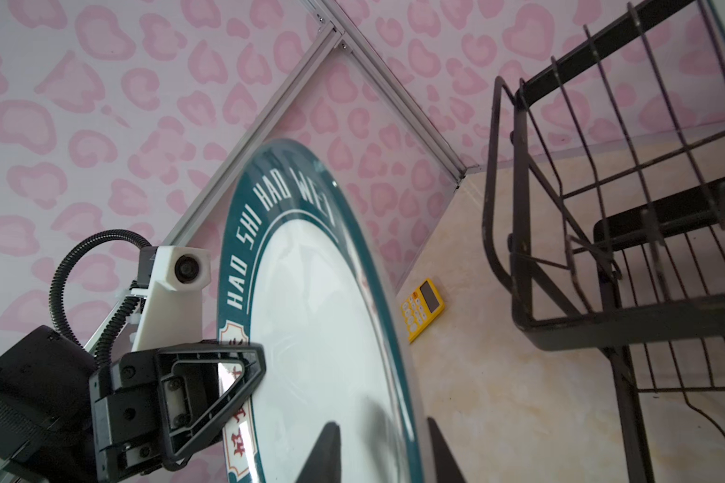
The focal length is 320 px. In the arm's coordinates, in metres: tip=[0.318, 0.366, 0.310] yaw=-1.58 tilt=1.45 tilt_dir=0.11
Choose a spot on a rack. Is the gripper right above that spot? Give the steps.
Rack: pixel (677, 310)
Where the gripper would land: (374, 441)
Gap right in the picture ≈ 0.087 m
Gap up in the picture ≈ 0.025 m
Picture right, in the arm's axes = (cos(yaw), sin(yaw)) = (cos(-1.58), sin(-1.58)) = (-0.009, -1.000)
Picture up, in the arm's axes = (-sin(yaw), cos(yaw)) = (1.000, -0.009)
Move = gap right × picture right + gap up × picture up = 0.087 × (-0.009, -1.000) + 0.025 × (1.000, -0.009) = (0.024, -0.087) m
New position = tip + move = (0.318, 0.366) + (0.024, -0.087) = (0.342, 0.279) m
Distance to move = √(0.024² + (-0.087)²) = 0.090 m
Lined up (within 0.02 m)? 0.090 ≥ 0.02, so no
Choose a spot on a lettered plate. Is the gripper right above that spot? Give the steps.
Lettered plate: pixel (304, 298)
Where the gripper would land: (374, 441)
Gap right in the picture ≈ -0.020 m
Gap up in the picture ≈ 0.058 m
Picture right, in the arm's axes = (cos(yaw), sin(yaw)) = (cos(-1.58), sin(-1.58)) = (-0.009, -1.000)
Picture up, in the arm's axes = (-sin(yaw), cos(yaw)) = (1.000, -0.009)
Move = gap right × picture right + gap up × picture up = -0.020 × (-0.009, -1.000) + 0.058 × (1.000, -0.009) = (0.058, 0.019) m
New position = tip + move = (0.318, 0.366) + (0.058, 0.019) = (0.376, 0.385) m
Distance to move = √(0.058² + 0.019²) = 0.061 m
Lined up (within 0.02 m)? 0.061 ≥ 0.02, so no
